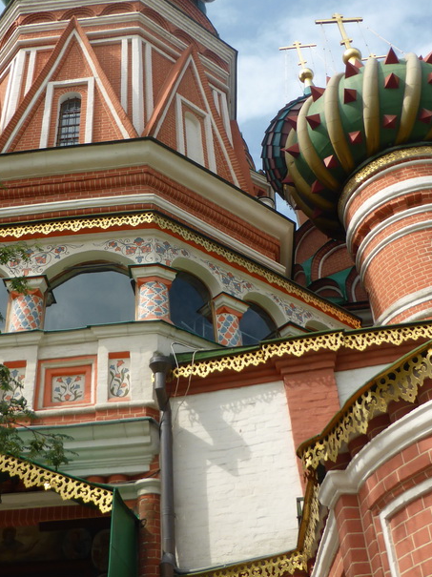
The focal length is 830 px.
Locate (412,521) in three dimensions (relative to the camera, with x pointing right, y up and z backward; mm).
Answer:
(1066, -1264, -4601)

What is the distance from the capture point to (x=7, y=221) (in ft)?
33.3

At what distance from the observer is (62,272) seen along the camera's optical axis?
9.46m

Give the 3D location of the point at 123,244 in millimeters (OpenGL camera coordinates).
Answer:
(-1076, 511, -9571)

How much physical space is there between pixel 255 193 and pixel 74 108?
201 inches

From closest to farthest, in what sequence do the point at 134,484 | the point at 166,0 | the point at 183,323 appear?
the point at 134,484 < the point at 183,323 < the point at 166,0

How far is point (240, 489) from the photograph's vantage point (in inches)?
291

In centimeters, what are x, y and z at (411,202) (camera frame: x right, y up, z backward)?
(274, 121, -1178)

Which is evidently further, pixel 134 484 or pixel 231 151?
pixel 231 151

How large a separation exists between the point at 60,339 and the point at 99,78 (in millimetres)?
5812

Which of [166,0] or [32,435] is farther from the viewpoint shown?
[166,0]

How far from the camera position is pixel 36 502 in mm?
7369

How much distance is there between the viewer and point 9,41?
14690 mm

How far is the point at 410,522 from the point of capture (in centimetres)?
461

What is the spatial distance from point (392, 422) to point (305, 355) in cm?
306

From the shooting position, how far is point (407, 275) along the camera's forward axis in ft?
36.4

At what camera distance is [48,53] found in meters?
14.0

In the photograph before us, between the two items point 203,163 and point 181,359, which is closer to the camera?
point 181,359

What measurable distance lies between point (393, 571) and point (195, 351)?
411 cm

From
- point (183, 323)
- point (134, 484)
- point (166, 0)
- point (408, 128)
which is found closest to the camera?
point (134, 484)

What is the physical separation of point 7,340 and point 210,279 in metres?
2.54

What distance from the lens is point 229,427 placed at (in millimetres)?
7775

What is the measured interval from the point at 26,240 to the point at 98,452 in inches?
123
